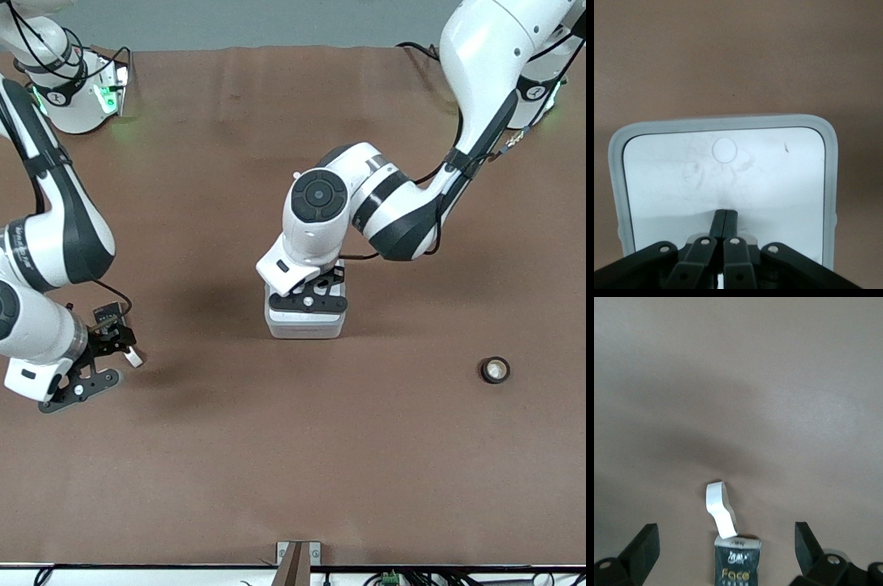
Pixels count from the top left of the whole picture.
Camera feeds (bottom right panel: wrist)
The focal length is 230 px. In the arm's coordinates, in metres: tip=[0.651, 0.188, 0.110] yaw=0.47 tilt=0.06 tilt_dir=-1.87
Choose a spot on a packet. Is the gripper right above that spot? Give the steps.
Packet: pixel (737, 562)
Spot straight below the gripper: (736, 478)
Gap right in the picture ≈ 0.001 m
Gap up in the picture ≈ -0.090 m
Picture right, in the arm's axes = (cos(yaw), sin(yaw)) = (cos(0.47), sin(0.47)) = (0.892, 0.453)
Picture up, in the arm's axes = (-sin(yaw), cos(yaw)) = (-0.453, 0.892)
Move = gap right × picture right + gap up × picture up = 0.001 × (0.892, 0.453) + (-0.090) × (-0.453, 0.892) = (0.042, -0.080) m
Goal = tip + move = (0.651, 0.188) + (0.042, -0.080) = (0.693, 0.108) m
Distance to move = √(0.042² + (-0.080)²) = 0.090 m
Lined up (within 0.02 m)? 0.090 ≥ 0.02, so no
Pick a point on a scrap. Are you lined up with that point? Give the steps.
Scrap: pixel (720, 509)
Spot straight below the gripper: (736, 478)
Gap right in the picture ≈ -0.016 m
Gap up in the picture ≈ -0.025 m
Picture right, in the arm's axes = (cos(yaw), sin(yaw)) = (cos(0.47), sin(0.47)) = (0.892, 0.453)
Picture up, in the arm's axes = (-sin(yaw), cos(yaw)) = (-0.453, 0.892)
Move = gap right × picture right + gap up × picture up = -0.016 × (0.892, 0.453) + (-0.025) × (-0.453, 0.892) = (-0.003, -0.030) m
Goal = tip + move = (0.651, 0.188) + (-0.003, -0.030) = (0.648, 0.158) m
Distance to move = √((-0.003)² + (-0.030)²) = 0.030 m
Lined up (within 0.02 m)? 0.030 ≥ 0.02, so no
